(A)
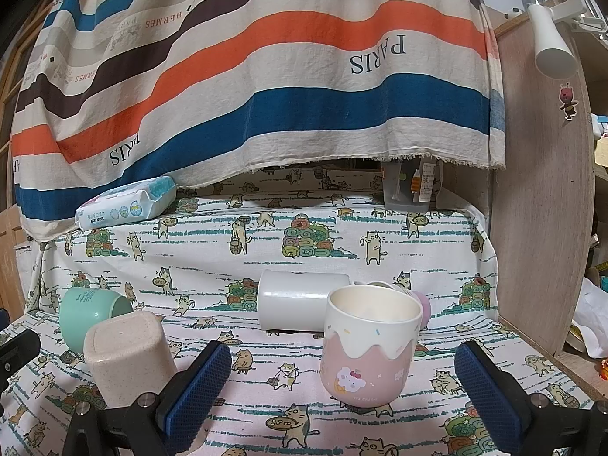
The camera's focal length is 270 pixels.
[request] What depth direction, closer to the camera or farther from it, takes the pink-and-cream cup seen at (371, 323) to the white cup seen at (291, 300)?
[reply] farther
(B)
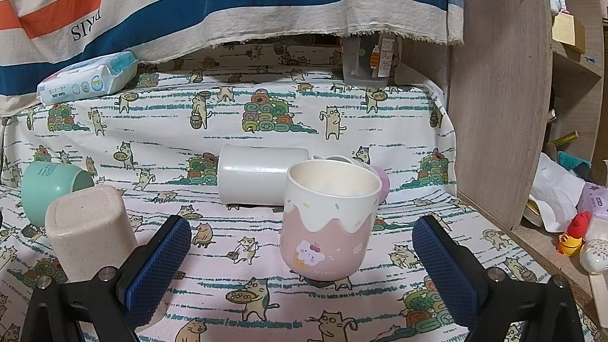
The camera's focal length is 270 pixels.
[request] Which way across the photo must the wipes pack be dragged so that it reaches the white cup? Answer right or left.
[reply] right
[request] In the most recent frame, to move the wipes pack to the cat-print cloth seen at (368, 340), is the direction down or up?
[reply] down
